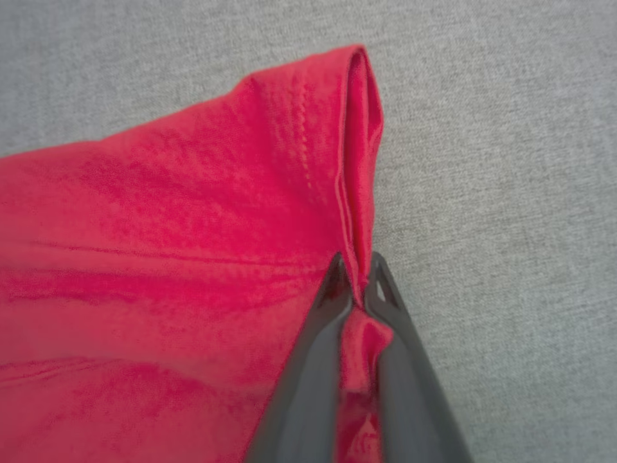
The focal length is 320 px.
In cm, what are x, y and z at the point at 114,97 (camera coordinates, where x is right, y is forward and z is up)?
(-7.9, 13.5, 5.5)

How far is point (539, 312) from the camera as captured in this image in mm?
107

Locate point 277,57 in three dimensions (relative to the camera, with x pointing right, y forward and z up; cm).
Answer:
(-1.2, 12.7, 6.9)

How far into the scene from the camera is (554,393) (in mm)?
105

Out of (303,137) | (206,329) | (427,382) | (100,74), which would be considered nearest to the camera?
(427,382)

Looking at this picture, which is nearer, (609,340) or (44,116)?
(609,340)

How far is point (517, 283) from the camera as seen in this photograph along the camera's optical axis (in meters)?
0.11

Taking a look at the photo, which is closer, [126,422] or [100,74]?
[126,422]

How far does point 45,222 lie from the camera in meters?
0.12

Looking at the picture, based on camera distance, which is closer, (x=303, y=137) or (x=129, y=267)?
(x=303, y=137)

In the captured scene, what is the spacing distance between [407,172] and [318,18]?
73 millimetres

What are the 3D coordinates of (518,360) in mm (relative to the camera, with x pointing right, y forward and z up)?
(77, 107, -48)

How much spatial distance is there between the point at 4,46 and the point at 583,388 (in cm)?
27.9

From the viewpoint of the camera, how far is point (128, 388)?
0.12 metres

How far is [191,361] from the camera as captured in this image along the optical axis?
0.11 m

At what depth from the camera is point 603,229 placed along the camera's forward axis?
0.10 m

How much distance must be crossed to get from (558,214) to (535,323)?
42 mm

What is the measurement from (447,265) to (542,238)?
3.7cm

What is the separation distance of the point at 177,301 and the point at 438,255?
0.312 feet

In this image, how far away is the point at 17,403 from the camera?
0.12m

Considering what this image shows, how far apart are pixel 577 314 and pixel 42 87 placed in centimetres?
23.4

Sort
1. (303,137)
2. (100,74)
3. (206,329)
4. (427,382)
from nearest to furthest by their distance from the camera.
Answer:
(427,382) < (303,137) < (206,329) < (100,74)

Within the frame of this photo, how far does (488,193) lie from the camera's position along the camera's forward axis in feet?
0.36
